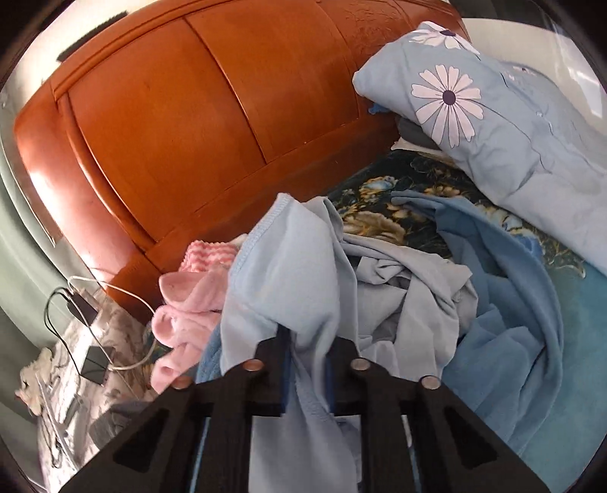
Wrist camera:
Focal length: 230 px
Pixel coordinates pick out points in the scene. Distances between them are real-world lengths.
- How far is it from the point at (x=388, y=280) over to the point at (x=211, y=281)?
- 164 mm
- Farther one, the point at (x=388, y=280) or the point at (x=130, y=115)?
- the point at (x=130, y=115)
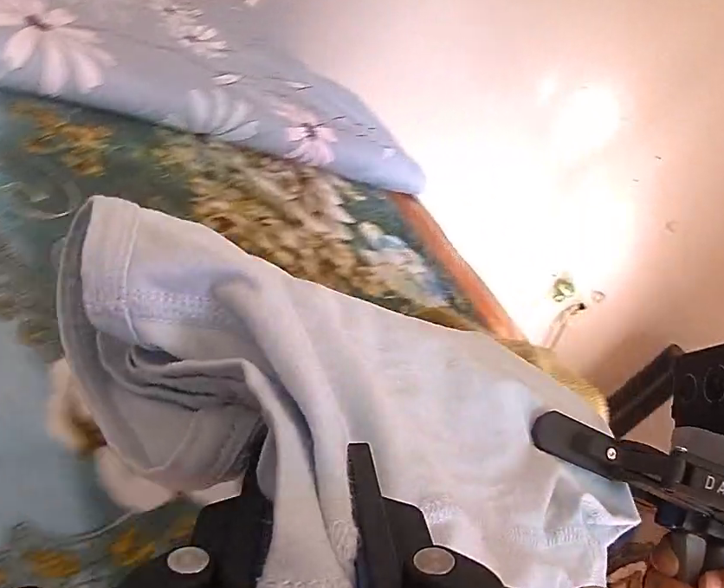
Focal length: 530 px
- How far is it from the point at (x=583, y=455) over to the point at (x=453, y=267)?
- 883 mm
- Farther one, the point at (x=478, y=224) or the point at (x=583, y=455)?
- the point at (x=478, y=224)
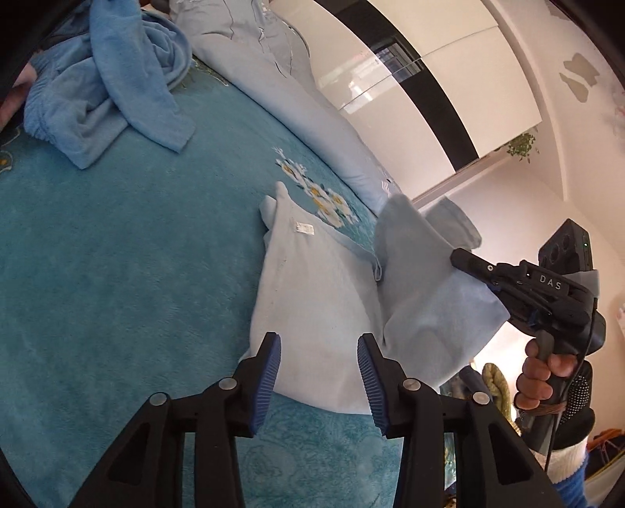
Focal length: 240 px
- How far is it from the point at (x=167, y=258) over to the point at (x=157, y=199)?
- 55 mm
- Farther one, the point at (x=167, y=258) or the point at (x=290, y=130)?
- the point at (x=290, y=130)
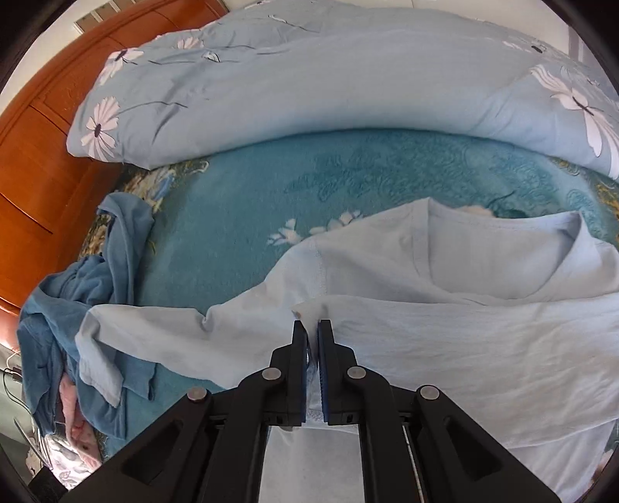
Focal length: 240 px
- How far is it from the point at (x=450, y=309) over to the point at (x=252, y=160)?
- 292 mm
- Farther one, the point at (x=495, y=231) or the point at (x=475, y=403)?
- the point at (x=495, y=231)
